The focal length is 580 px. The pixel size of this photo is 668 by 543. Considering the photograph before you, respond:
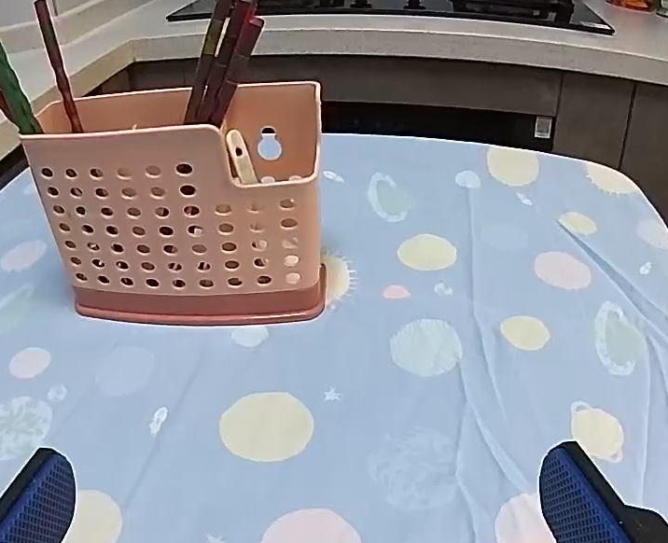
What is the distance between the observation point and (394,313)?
0.39m

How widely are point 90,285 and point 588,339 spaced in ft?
1.13

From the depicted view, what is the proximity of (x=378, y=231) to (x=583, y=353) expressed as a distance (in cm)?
19.3

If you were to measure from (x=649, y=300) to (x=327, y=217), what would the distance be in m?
0.27

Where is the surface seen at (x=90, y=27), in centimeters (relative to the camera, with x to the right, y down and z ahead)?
(-43.7, -45.0, 92.4)

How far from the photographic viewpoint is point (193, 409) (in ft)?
1.07

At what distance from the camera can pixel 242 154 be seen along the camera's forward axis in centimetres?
37.1

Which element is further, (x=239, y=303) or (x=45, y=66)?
(x=45, y=66)

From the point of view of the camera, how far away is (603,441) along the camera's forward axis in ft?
0.98

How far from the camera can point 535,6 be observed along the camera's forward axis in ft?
2.95

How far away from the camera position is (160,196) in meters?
0.33

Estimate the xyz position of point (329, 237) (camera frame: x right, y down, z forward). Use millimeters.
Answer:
(-3, -27, 464)

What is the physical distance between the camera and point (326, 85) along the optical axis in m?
0.86

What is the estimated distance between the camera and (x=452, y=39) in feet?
2.52

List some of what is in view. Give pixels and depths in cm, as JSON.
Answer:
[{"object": "blue spotted tablecloth", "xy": [399, 507], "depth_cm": 27.4}]

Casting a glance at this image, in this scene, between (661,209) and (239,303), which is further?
(661,209)

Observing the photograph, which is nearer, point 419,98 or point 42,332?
point 42,332

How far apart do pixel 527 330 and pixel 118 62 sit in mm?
740
